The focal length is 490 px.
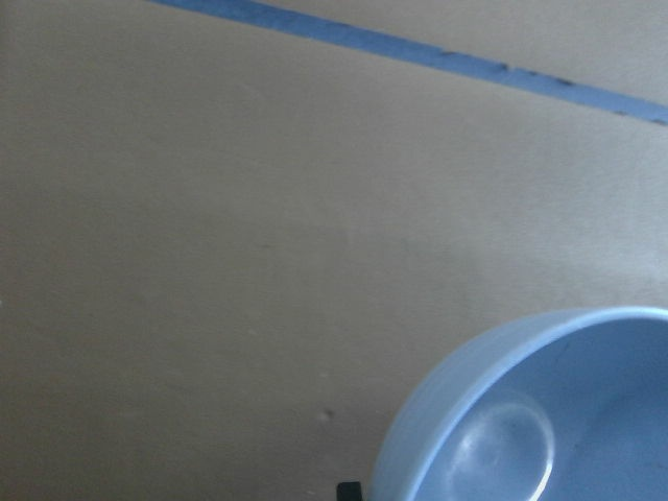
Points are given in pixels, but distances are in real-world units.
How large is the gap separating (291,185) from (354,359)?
0.078m

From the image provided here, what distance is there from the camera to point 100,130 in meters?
0.184

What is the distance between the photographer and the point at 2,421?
17.5 cm

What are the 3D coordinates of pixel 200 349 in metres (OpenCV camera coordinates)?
(-0.053, 0.038, 0.191)

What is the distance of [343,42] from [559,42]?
0.347 feet

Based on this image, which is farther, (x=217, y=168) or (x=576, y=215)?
(x=576, y=215)

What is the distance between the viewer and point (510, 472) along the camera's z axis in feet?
0.628

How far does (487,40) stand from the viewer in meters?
0.221

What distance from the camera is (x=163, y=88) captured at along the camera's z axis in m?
0.189

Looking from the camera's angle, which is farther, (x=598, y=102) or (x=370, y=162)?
(x=598, y=102)

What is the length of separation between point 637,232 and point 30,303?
0.880 feet

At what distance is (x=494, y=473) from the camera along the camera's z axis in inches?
7.50

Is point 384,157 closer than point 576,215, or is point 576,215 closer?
point 384,157

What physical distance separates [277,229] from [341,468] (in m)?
0.104

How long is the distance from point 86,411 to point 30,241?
66mm

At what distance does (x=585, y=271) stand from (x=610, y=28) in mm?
119

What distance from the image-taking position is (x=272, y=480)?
19.7 cm

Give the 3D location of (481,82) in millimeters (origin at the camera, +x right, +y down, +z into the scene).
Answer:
(67, -77, 220)

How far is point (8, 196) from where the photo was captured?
0.177 m

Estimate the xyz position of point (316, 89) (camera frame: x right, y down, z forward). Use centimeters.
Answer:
(-0.7, -6.9, 20.3)

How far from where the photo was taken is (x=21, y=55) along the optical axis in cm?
17.8
